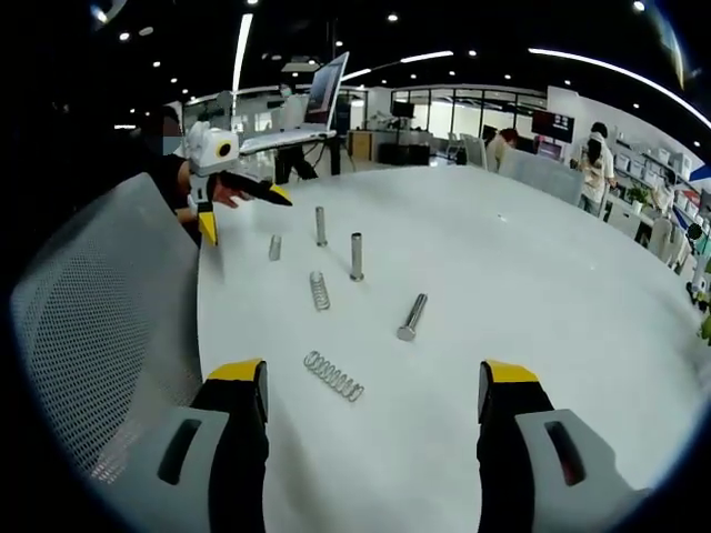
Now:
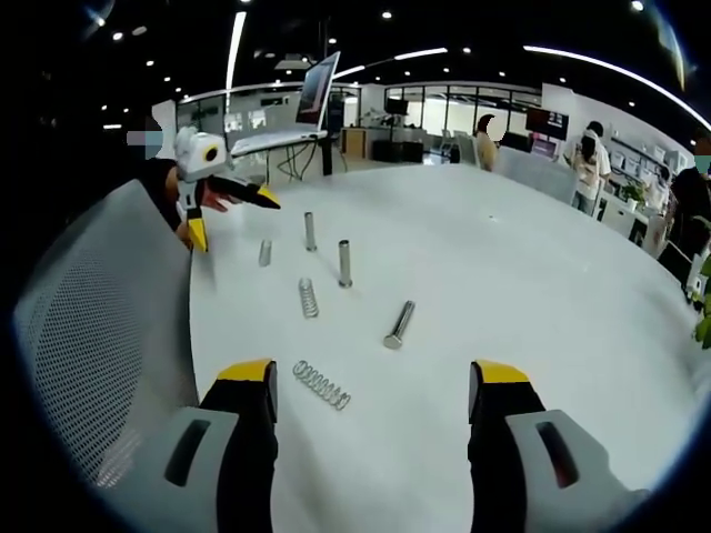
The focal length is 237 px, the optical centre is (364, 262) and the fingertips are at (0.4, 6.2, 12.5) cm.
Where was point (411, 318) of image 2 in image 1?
[423, 311]
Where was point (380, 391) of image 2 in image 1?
[393, 383]
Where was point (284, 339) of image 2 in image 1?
[295, 331]
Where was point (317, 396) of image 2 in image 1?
[328, 388]
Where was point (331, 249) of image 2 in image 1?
[342, 244]
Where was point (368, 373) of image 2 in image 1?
[381, 365]
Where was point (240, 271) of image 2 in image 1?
[250, 265]
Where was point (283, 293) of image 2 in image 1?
[294, 286]
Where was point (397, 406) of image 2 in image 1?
[410, 399]
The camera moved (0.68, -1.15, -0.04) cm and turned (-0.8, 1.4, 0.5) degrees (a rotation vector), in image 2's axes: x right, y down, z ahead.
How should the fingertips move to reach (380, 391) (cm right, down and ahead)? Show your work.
In image 1: (393, 383)
Lens distortion: too large to triangulate
Depth by eye ≈ 16.9 cm
Right of the camera ≈ 1.2 cm
Down from the camera ≈ 10.3 cm
Offset = (right, down, depth) − fingertips = (1.2, 10.3, 16.9) − (0.4, 6.2, 12.5) = (0.8, 4.1, 4.4) cm
Would the fingertips close on that exact spot? no
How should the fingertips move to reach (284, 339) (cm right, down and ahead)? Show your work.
In image 1: (295, 331)
Lens distortion: too large to triangulate
Depth by eye ≈ 21.0 cm
Right of the camera ≈ -7.7 cm
Down from the camera ≈ 7.4 cm
Offset = (right, down, depth) − fingertips = (-7.7, 7.4, 21.0) − (0.4, 6.2, 12.5) = (-8.1, 1.2, 8.5) cm
Would the fingertips close on that exact spot? no
